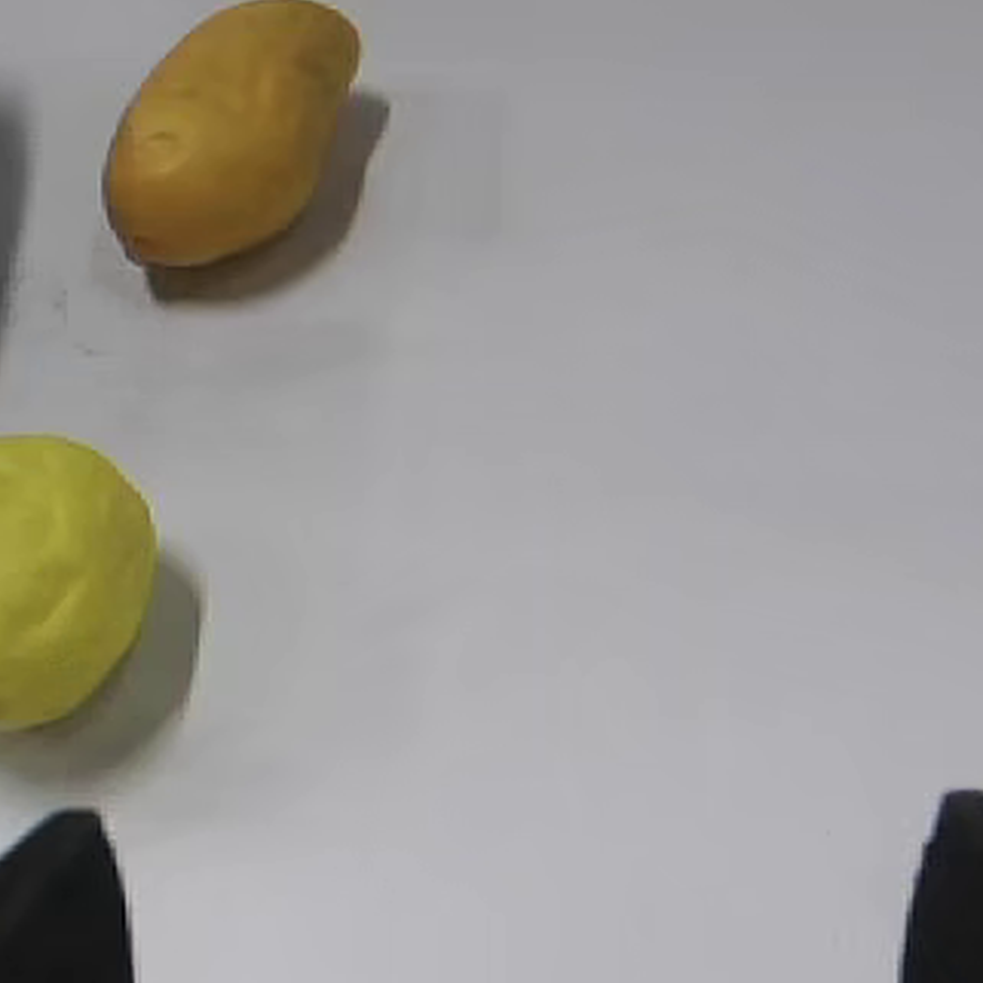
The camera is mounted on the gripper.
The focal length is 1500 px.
| the lemon at [22, 583] lateral side vs the fingertips | left |
| remaining TCP advance to the lemon at [22, 583] (mm) | 249 |
